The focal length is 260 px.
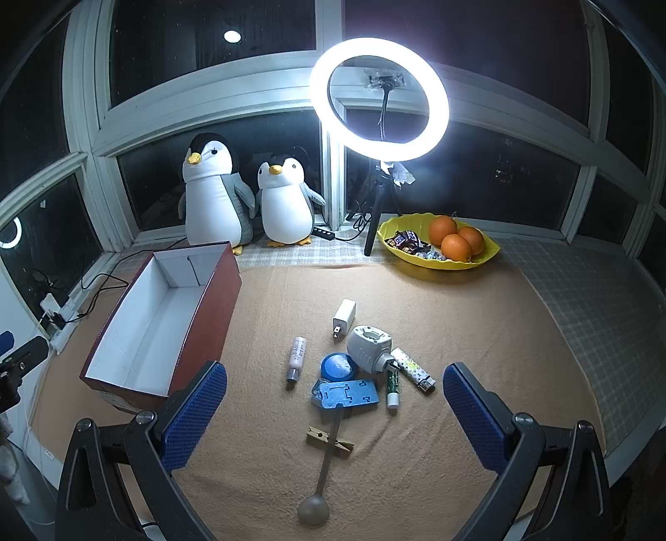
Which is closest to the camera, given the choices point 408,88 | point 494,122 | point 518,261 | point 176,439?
point 176,439

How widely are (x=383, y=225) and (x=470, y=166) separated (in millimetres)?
328

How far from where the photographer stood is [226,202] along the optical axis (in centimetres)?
53.2

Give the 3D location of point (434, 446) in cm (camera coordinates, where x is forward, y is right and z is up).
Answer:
(27.0, 13.0, -20.5)

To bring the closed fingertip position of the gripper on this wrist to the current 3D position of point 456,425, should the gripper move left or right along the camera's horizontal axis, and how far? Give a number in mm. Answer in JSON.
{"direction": "right", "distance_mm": 166}

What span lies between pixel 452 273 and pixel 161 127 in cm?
79.6

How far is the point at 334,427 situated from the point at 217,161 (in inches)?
22.12

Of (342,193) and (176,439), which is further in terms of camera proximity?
(342,193)

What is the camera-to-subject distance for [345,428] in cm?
29.9

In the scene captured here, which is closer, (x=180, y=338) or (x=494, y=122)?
(x=180, y=338)

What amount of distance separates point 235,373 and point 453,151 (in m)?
0.717

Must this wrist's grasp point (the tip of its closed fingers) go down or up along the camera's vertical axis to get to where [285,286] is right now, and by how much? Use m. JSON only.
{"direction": "up", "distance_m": 0.042}

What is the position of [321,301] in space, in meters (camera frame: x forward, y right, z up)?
(0.475, -0.024, -0.024)

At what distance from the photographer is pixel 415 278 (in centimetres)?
52.1

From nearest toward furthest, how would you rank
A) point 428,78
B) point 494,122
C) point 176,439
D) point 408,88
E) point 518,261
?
1. point 176,439
2. point 428,78
3. point 408,88
4. point 494,122
5. point 518,261

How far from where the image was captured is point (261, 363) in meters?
0.376

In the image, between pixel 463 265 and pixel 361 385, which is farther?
pixel 463 265

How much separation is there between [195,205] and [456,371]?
2.004ft

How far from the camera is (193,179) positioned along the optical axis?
48.7 cm

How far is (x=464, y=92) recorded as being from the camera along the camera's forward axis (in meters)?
0.414

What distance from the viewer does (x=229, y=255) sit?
44.1 cm

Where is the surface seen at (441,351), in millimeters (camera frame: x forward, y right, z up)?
(384, 173, -103)

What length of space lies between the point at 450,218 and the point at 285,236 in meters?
0.405

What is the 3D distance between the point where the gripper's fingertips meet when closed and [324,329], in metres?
0.299

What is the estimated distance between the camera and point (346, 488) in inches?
9.34

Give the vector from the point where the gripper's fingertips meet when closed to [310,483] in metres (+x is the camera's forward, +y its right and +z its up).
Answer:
(0.113, -0.029, -0.197)

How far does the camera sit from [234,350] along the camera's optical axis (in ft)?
1.283
